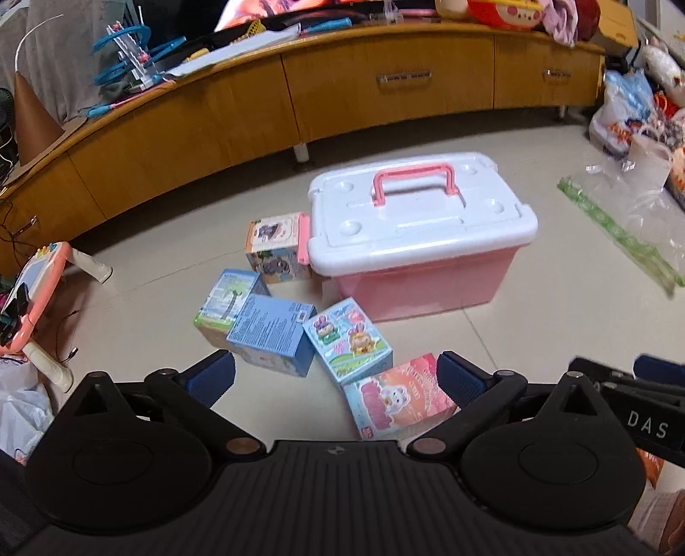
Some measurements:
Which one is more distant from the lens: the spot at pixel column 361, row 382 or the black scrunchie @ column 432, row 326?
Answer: not visible
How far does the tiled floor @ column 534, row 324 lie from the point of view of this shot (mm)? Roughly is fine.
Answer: about 419 mm
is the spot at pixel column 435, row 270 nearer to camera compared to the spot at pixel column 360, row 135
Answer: yes
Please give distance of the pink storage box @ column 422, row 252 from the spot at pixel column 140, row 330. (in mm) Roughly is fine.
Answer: about 537 mm
